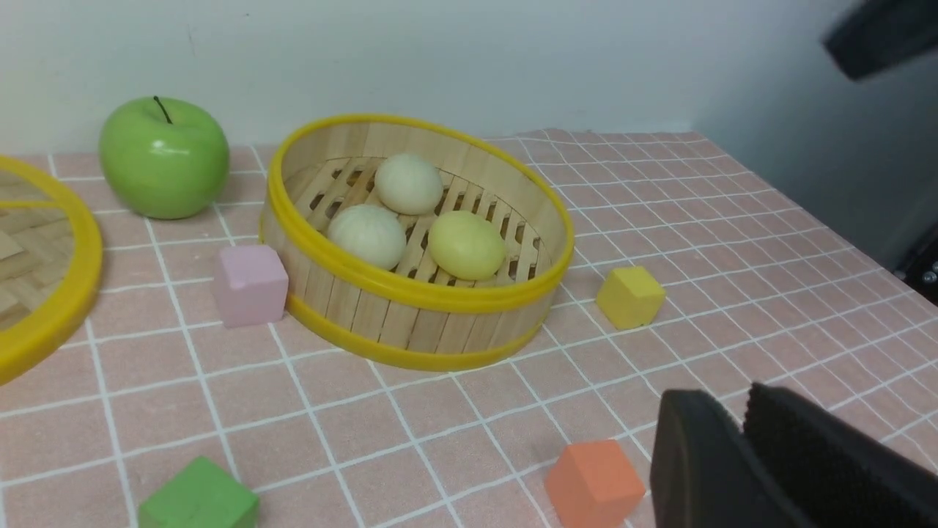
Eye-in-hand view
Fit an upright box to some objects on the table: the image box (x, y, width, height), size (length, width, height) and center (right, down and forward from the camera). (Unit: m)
purple block: [212, 245, 76, 83], [0.038, 0.035, 0.035], [-0.136, 0.016, 0.409] m

